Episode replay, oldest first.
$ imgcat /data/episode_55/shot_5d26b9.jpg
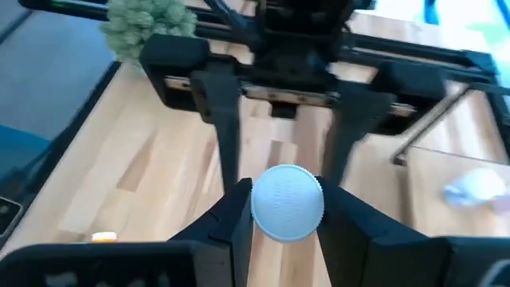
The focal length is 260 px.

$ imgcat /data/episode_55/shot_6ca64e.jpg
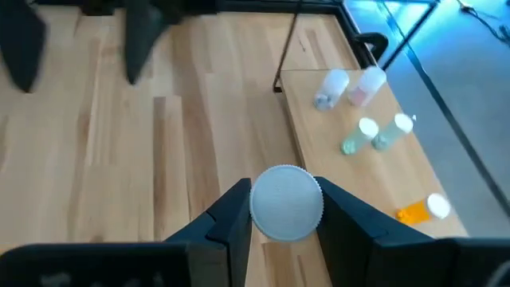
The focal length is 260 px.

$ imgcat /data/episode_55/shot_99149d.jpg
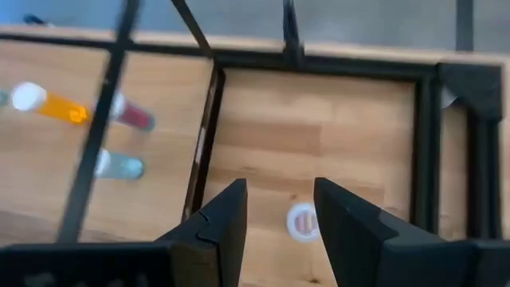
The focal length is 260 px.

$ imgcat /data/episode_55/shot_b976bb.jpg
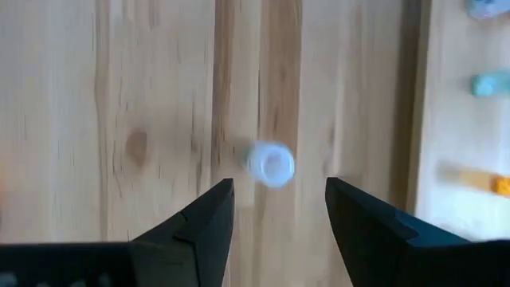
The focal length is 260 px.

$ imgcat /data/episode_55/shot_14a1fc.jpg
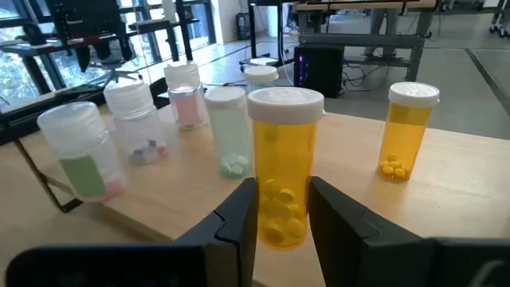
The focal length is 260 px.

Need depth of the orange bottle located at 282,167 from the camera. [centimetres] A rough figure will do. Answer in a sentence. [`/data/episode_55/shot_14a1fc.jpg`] The range from the camera to the orange bottle located at 282,167 is 9 cm.
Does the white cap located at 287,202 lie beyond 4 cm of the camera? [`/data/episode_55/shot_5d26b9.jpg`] Yes
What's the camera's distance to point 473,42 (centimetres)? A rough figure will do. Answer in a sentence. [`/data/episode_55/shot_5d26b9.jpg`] The distance from the camera to point 473,42 is 58 cm.
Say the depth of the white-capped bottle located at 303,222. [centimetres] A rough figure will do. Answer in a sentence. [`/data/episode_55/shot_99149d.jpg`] From the lens, the white-capped bottle located at 303,222 is about 28 cm away.
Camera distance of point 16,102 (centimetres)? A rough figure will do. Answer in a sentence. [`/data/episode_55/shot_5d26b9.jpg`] Along the camera's viewing axis, point 16,102 is 147 cm out.
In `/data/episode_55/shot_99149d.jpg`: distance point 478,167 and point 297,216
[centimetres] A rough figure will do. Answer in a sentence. The Euclidean distance from point 478,167 to point 297,216 measures 19 cm.
